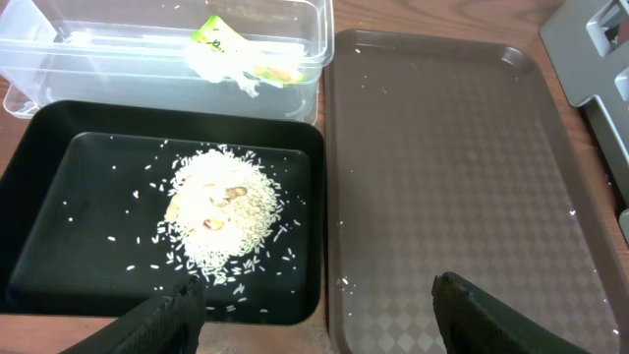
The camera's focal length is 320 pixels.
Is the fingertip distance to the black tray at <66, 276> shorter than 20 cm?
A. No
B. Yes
A.
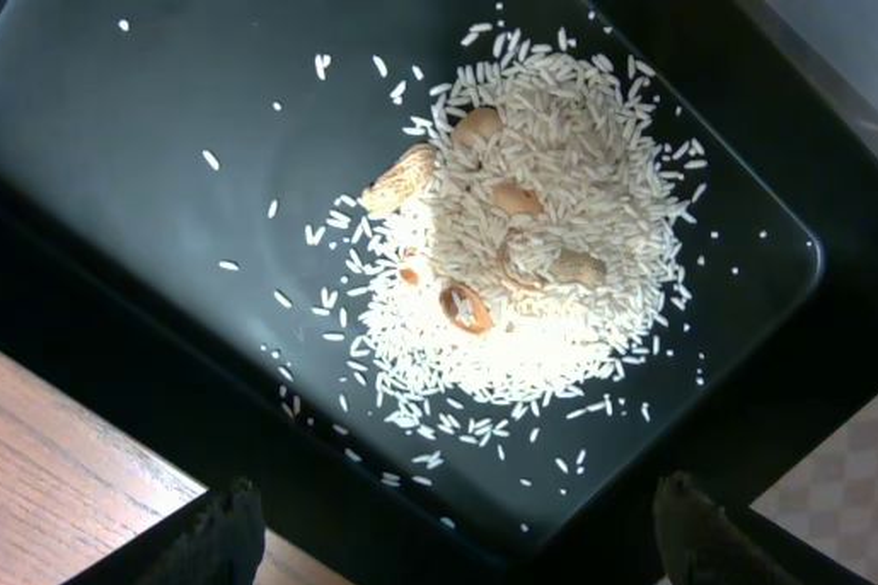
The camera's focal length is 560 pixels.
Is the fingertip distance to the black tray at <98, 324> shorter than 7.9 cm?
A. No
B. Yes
A.
